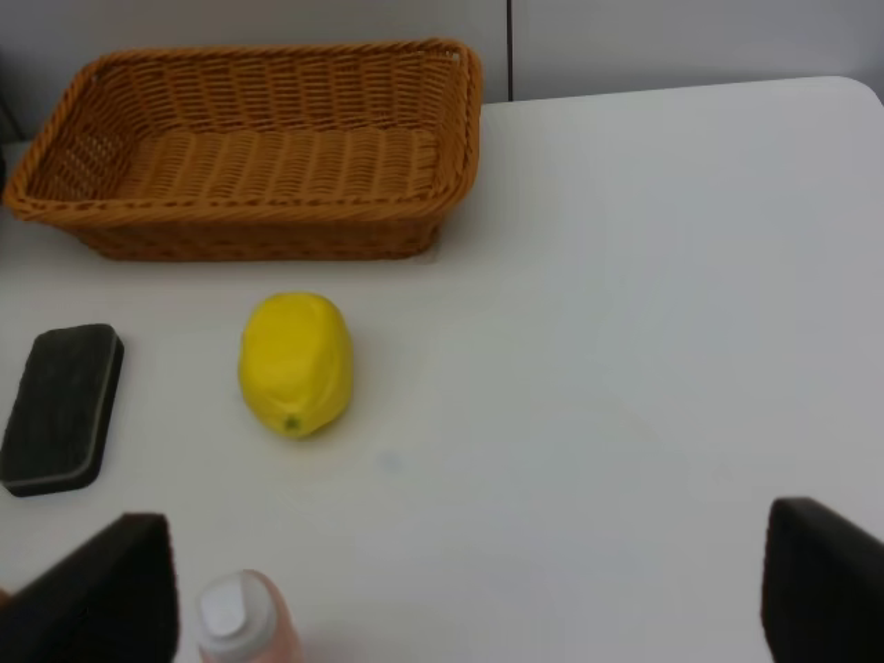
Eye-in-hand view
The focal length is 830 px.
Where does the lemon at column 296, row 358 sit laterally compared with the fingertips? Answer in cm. 7.6 cm left to line up with the lemon at column 296, row 358.
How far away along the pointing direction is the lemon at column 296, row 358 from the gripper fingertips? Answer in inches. 11.4 in from the fingertips.
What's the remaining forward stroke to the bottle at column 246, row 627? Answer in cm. Roughly 11.9 cm ahead of the tips.
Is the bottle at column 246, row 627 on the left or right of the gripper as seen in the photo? Hmm, left.
